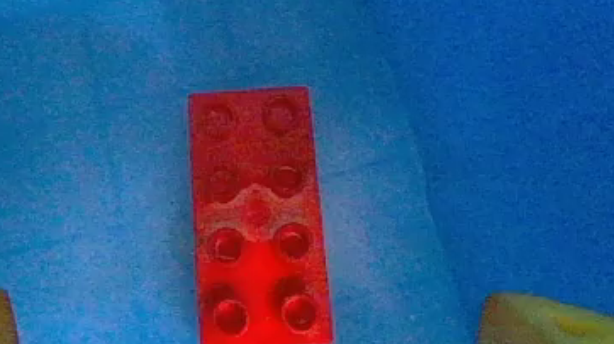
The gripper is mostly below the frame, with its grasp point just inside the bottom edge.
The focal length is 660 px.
- By how much, and which way, is the red lego seen at (x=262, y=273) off to the side of the gripper?
- 4 mm to the right
- How much more forward travel do the fingers need to be level with the red lego seen at (x=262, y=273)?
(A) 48 mm
(B) 29 mm
(C) 131 mm
(D) 80 mm
- A
